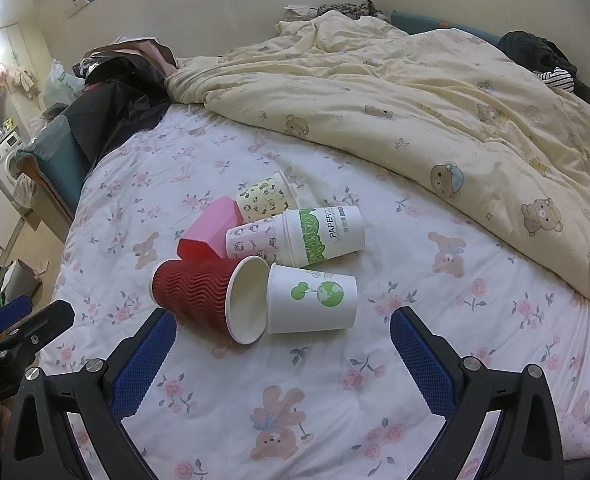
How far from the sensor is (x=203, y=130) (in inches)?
23.40

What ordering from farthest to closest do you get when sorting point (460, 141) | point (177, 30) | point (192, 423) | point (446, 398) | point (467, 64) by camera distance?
point (177, 30), point (467, 64), point (460, 141), point (192, 423), point (446, 398)

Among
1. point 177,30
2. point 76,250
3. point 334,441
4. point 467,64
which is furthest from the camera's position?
point 177,30

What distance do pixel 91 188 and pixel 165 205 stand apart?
0.262 meters

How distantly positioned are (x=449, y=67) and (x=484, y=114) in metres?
0.225

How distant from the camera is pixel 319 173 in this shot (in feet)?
1.309

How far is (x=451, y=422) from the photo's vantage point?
4.6cm

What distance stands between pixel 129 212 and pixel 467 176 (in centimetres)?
56.5

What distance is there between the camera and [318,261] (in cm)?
29.3

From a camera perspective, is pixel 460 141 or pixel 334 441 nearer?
pixel 334 441

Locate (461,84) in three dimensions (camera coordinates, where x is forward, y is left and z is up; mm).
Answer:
(418, -381, 344)

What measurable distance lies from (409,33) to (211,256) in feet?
4.224

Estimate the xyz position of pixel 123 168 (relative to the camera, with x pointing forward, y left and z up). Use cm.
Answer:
(51.8, 41.8, 17.5)

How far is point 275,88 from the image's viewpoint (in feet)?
1.621

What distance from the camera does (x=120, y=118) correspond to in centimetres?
74.4

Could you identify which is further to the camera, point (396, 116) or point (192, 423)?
point (396, 116)

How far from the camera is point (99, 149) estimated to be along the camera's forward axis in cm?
55.8

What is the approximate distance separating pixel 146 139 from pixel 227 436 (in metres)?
0.730

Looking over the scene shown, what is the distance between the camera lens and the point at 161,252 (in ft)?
1.165

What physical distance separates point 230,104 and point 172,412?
0.621 m

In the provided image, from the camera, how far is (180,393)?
0.746 feet

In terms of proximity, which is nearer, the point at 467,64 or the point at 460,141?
the point at 460,141

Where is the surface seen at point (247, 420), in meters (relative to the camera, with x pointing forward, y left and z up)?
(0.205, 0.043, -0.174)
